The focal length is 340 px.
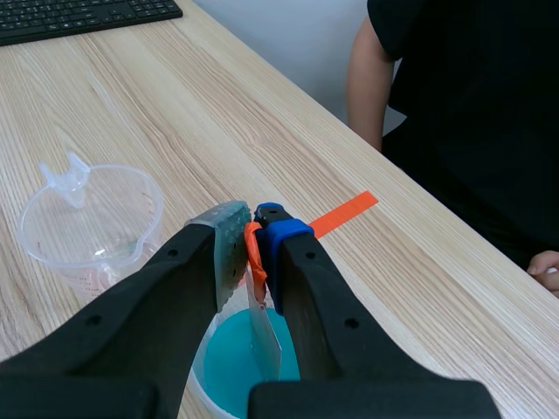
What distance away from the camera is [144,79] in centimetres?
48.7

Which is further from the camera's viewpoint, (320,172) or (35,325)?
(320,172)

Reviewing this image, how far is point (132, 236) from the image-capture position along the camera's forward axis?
32.9 cm

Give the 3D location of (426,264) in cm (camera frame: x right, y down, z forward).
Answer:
(14.4, 5.8, 34.7)

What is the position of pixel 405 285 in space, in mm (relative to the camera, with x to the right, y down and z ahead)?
(117, 75, 329)

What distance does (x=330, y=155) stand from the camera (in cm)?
43.2

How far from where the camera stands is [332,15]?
2.376 ft

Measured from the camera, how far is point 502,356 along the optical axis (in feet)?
0.970

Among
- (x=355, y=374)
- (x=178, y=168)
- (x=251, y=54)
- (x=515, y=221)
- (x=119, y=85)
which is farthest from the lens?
(x=251, y=54)

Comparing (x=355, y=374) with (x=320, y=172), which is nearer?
(x=355, y=374)

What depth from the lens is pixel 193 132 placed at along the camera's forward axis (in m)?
0.431

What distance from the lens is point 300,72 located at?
2.720ft

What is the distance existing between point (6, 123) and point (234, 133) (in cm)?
27.1

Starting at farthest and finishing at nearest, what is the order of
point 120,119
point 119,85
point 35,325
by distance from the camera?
point 119,85, point 120,119, point 35,325

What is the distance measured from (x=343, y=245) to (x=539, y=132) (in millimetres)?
343

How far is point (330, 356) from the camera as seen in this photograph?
6.0 cm

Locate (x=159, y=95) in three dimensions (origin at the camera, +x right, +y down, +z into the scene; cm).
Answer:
(-17.3, -15.5, 47.0)

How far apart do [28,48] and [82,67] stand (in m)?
0.097

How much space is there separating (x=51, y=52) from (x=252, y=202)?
40.9 cm

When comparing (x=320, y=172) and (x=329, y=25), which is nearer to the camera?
(x=320, y=172)

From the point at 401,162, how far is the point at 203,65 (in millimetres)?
383

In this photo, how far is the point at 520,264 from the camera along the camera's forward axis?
0.525 m

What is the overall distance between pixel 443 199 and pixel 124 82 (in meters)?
0.526
